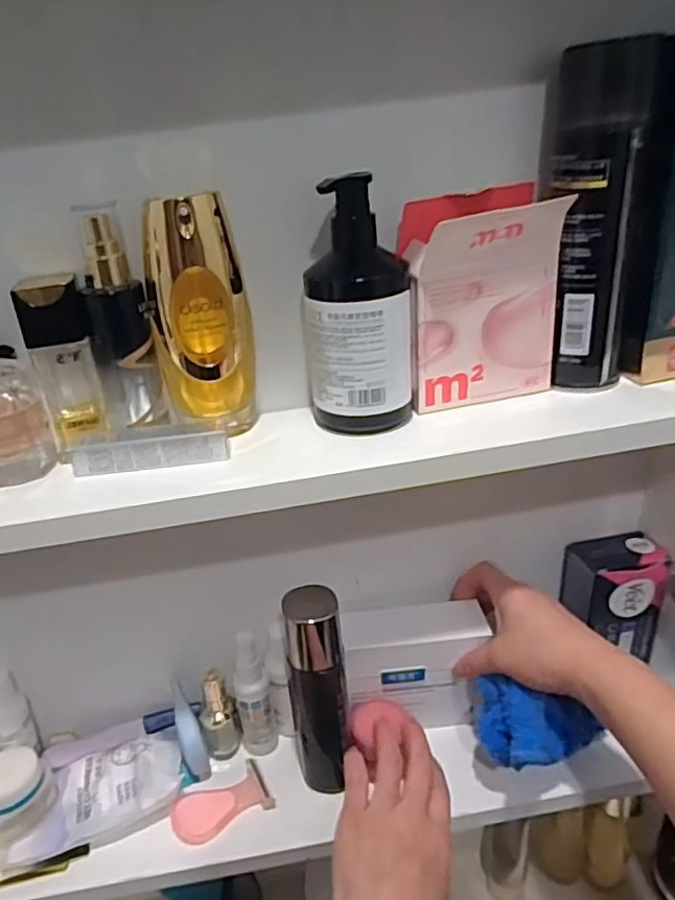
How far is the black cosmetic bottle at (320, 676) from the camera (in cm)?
46.8
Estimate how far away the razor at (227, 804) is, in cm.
49.3
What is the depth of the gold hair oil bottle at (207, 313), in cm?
40.1
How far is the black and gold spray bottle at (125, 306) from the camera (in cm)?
39.1
